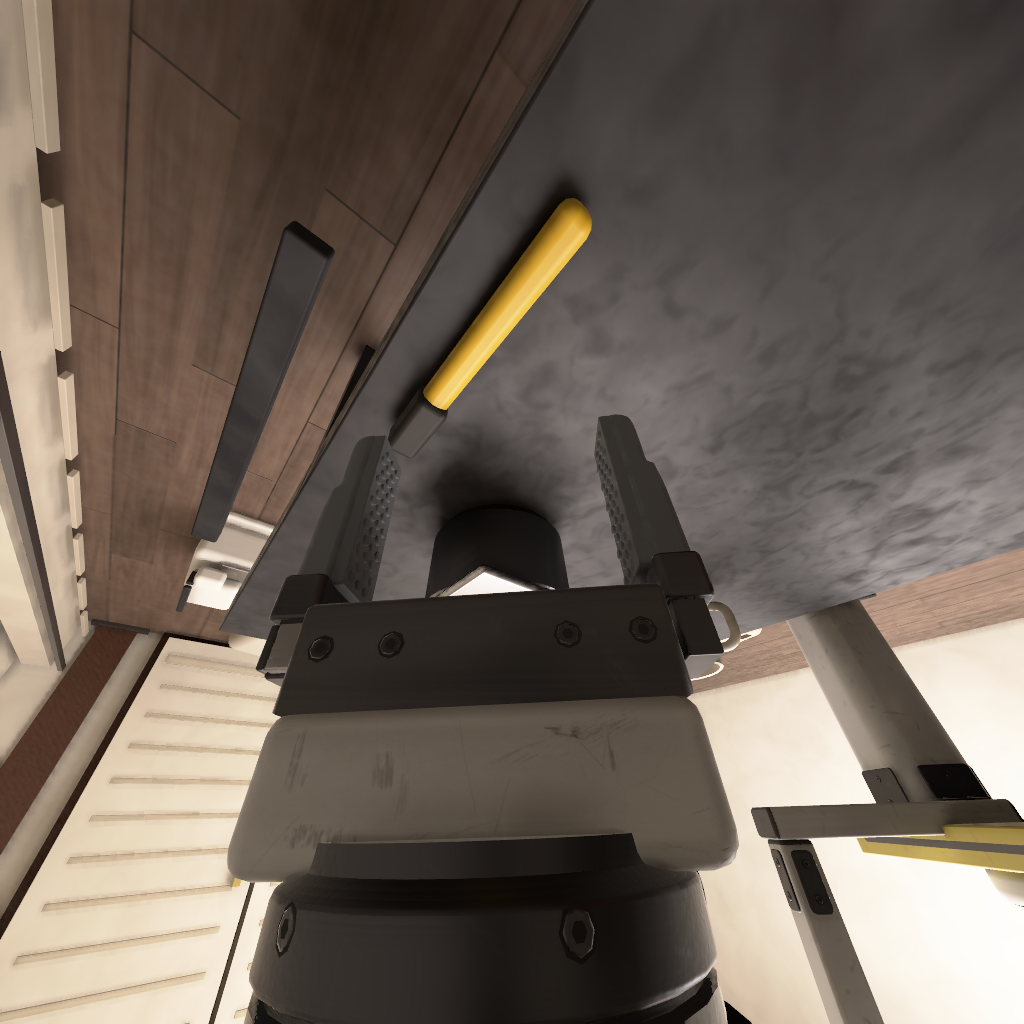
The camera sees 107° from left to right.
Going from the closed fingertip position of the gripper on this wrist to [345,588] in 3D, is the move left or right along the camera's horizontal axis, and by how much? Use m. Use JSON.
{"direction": "left", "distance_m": 0.034}

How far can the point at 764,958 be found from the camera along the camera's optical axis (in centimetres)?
288.0

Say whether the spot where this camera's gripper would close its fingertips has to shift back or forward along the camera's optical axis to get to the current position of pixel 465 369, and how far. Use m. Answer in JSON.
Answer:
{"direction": "forward", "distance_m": 0.090}

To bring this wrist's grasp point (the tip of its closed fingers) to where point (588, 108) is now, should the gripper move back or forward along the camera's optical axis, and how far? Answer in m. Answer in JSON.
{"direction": "forward", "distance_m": 0.023}

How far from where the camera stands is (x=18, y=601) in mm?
1439

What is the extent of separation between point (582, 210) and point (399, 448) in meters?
0.169

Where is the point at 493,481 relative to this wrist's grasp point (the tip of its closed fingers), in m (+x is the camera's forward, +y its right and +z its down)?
(0.190, -0.009, -0.003)

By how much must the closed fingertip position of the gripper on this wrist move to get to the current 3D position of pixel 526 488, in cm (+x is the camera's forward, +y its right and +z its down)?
(19.7, 1.9, 0.3)

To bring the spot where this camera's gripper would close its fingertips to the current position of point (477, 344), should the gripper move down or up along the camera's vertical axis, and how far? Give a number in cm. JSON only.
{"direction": "up", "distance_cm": 7.0}

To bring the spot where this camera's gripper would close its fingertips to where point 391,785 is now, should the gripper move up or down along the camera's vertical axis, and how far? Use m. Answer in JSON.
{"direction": "down", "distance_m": 0.062}

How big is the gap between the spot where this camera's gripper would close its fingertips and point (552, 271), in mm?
110

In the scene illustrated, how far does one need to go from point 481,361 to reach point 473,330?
0.056 feet

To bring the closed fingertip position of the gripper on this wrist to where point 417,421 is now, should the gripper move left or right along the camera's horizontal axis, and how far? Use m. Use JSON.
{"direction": "left", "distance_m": 0.055}

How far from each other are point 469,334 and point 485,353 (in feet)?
0.042

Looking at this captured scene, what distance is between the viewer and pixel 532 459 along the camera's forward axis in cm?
29.9

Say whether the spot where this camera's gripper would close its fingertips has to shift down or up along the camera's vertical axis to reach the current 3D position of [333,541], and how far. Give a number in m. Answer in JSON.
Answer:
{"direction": "down", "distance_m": 0.031}

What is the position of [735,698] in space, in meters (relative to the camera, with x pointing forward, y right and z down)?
(3.698, 2.207, 1.842)

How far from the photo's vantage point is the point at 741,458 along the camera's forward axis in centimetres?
30.4

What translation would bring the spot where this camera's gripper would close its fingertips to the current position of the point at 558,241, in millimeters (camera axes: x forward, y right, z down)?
(43, 27, -100)

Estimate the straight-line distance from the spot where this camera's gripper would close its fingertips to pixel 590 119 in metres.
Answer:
0.145
